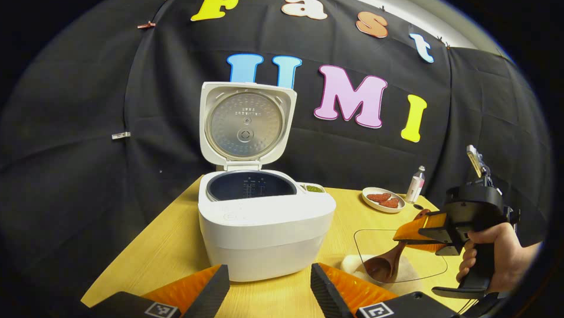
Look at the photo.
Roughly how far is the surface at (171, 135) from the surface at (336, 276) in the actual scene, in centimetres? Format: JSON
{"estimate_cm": 90.4}

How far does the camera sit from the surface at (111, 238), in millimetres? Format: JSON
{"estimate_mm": 521}

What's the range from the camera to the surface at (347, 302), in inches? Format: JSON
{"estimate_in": 2.8}

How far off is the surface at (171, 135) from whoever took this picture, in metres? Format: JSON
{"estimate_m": 0.779}

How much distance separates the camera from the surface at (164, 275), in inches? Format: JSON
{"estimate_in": 9.8}

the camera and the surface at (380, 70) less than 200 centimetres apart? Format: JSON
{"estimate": true}

